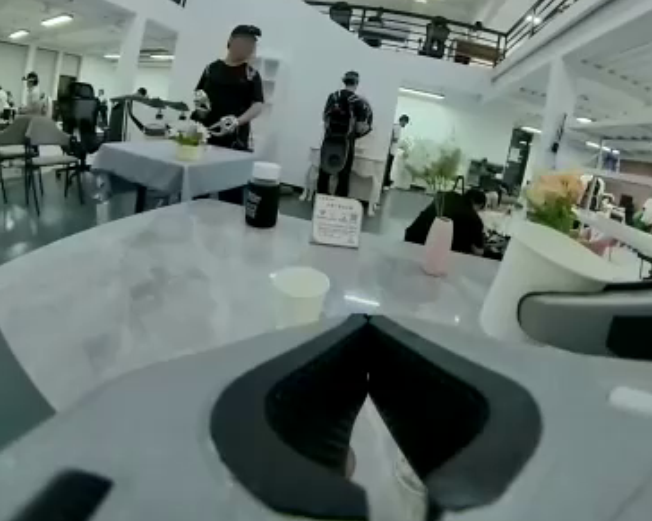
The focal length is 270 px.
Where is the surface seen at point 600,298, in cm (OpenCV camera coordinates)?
(13.2, 2.9, 9.8)

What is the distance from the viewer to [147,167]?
1186 mm

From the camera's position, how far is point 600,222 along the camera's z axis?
1666 millimetres

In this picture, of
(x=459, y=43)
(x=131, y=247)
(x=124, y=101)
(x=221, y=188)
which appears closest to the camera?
(x=131, y=247)

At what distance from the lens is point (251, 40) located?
1414 millimetres

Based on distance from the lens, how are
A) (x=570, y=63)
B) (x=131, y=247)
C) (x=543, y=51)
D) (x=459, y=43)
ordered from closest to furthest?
(x=131, y=247)
(x=570, y=63)
(x=543, y=51)
(x=459, y=43)

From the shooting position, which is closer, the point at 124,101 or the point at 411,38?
the point at 124,101

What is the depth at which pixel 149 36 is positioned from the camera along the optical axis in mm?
3219

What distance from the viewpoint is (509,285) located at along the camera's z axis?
0.493ft

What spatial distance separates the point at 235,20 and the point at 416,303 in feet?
14.883

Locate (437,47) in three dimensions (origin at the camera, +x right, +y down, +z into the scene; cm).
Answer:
(211.3, -404.9, 384.8)

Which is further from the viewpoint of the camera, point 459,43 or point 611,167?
point 459,43

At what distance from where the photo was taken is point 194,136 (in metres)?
1.166

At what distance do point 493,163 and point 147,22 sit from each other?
22.045ft

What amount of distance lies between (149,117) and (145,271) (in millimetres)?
3763

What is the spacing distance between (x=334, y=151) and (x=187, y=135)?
212.7 cm

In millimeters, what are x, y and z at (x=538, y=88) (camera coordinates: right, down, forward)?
(3525, -2680, 3024)

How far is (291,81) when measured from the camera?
3.191m

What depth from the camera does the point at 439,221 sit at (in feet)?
1.768

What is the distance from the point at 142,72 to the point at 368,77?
4.234 m

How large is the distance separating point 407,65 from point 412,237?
3.914 meters

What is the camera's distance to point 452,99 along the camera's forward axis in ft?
14.129

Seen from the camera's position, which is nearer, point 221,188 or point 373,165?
point 221,188
